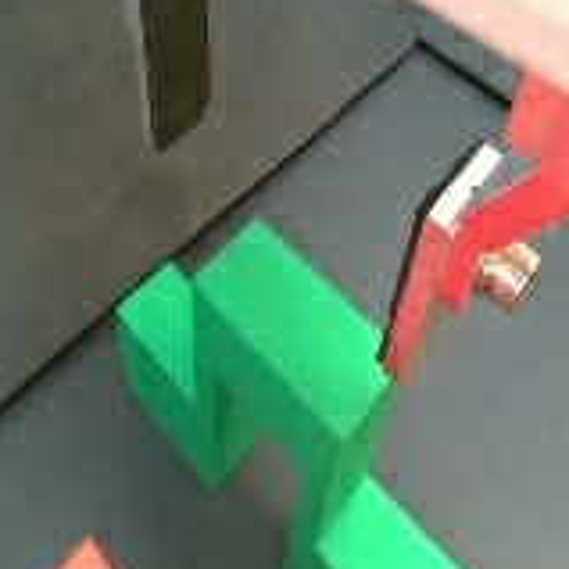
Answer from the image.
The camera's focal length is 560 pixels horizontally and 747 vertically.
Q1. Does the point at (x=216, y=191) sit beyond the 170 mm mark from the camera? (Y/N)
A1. Y

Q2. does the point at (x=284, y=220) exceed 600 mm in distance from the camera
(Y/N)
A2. N

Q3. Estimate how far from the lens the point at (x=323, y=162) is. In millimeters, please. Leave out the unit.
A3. 365

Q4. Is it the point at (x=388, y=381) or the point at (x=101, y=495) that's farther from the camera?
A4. point at (x=101, y=495)

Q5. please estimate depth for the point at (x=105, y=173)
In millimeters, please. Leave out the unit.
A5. 279

